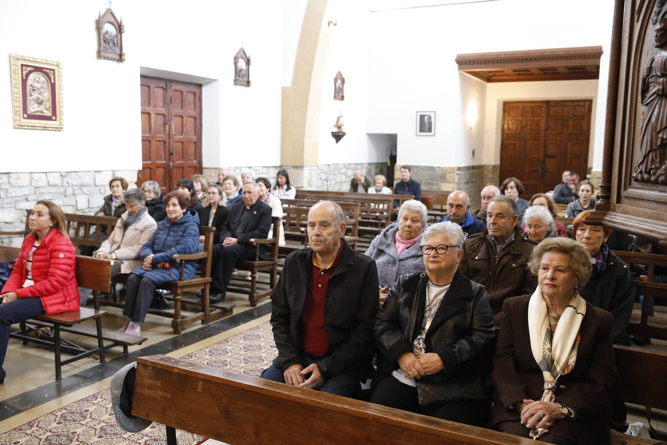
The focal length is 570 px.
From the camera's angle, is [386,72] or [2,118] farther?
[386,72]

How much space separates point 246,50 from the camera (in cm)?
919

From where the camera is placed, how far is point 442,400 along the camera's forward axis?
7.16 ft

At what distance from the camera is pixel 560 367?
6.67 ft

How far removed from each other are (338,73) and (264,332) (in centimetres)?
805

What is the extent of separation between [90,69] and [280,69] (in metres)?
3.97

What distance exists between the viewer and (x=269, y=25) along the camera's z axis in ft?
31.8

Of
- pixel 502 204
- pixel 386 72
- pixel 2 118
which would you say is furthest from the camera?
pixel 386 72

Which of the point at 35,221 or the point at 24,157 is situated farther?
the point at 24,157

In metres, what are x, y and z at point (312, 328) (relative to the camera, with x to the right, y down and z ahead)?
(-0.09, 0.47, 2.52)

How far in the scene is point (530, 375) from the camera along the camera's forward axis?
212cm

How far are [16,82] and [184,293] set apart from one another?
281cm

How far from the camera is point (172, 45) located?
7.79m

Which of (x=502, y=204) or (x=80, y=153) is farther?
(x=80, y=153)

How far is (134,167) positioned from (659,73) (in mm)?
6848

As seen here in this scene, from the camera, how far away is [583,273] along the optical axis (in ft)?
7.07

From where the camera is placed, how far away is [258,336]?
4.39 m

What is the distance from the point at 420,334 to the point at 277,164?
825 centimetres

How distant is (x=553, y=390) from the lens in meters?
2.03

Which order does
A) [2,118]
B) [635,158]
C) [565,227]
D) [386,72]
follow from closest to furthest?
[635,158] → [565,227] → [2,118] → [386,72]

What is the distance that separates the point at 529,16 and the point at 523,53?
70cm

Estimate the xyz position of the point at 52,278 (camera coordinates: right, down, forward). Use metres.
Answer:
(-1.77, 0.35, 3.60)

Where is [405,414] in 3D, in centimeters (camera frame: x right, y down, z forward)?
(20, 54, 159)
